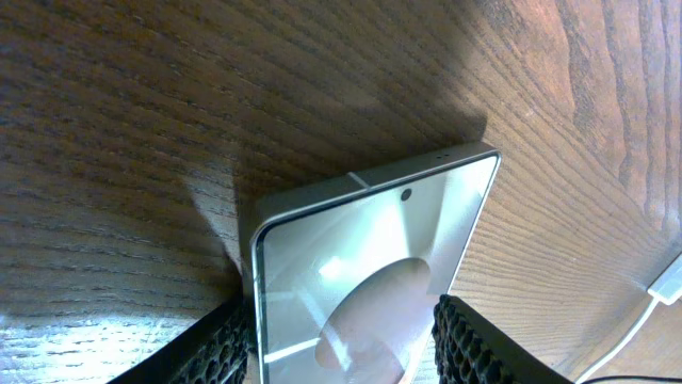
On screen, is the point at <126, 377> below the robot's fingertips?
Yes.

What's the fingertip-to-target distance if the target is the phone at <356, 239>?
24 mm in a straight line.

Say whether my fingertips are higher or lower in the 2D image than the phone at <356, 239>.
The fingertips are lower in the 2D image.

